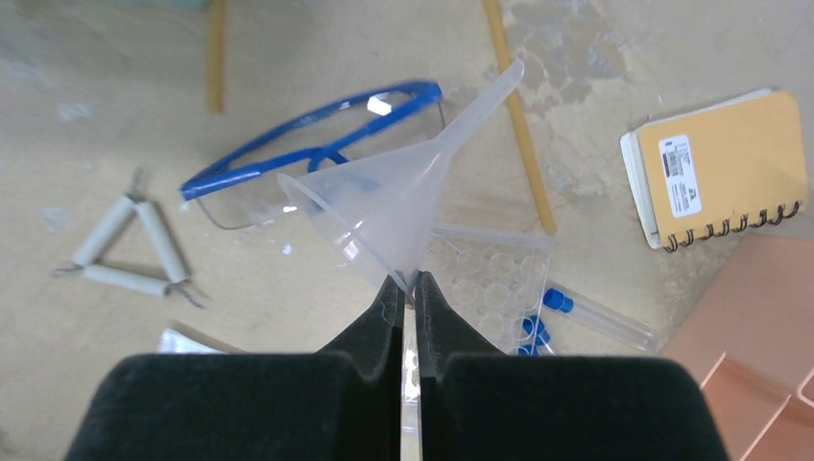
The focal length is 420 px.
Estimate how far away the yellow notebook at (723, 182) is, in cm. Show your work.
Actual size ≈ 8.3 cm
Edge pixels: (704, 109), (736, 231)
Size in the image = √((736 − 704)² + (231 − 109)²) = 126 px
Distance = focal length × actual size ÷ size in the image = 420 × 8.3 ÷ 126 = 27.7 cm
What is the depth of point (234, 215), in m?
0.270
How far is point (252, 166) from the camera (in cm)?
24.0
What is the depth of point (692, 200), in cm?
26.6
